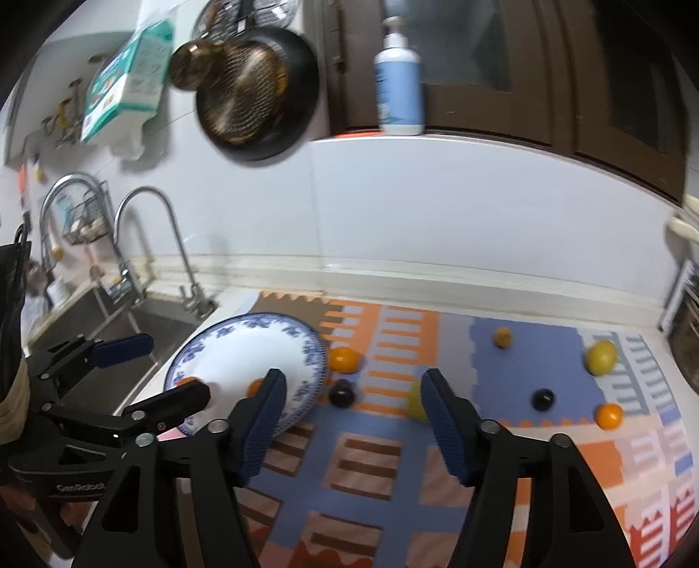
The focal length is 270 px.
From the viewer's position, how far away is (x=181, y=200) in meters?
0.441

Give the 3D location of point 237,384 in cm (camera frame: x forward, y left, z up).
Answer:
(29.1, 13.9, -10.0)

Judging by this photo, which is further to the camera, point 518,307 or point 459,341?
point 518,307

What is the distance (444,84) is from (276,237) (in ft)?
1.233

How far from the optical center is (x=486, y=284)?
36.9 cm

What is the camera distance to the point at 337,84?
0.323 metres

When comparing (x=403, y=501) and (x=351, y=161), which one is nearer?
(x=403, y=501)

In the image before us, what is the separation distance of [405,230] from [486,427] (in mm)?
334

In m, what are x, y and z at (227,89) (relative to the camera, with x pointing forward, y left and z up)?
(0.260, 0.177, 0.298)

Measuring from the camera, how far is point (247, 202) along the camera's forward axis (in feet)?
1.348

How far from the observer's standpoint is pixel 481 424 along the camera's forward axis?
73 mm

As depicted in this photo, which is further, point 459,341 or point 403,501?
point 459,341

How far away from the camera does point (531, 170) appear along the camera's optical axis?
26.9 centimetres

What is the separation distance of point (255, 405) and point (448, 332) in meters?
0.312

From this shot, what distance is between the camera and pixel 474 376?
0.934 feet

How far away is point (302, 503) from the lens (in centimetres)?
17.9

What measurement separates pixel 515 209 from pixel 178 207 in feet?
2.007

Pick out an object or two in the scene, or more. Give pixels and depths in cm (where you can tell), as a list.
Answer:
- faucet (174, 226): 35.6 cm
- lemon (602, 358)
